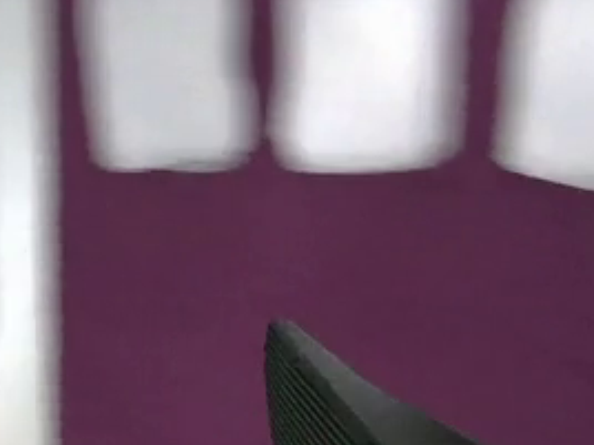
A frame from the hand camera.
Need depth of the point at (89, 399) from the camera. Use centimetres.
Looks like 32.0 cm.
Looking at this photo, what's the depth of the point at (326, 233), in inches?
Maybe 12.4 in.
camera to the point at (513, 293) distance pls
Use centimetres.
The point at (513, 293) sits about 32.0 cm away.
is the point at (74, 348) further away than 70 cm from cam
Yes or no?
no
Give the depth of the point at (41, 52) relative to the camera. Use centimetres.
Estimated at 30.8 cm.
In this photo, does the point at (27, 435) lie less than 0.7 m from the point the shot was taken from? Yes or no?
yes
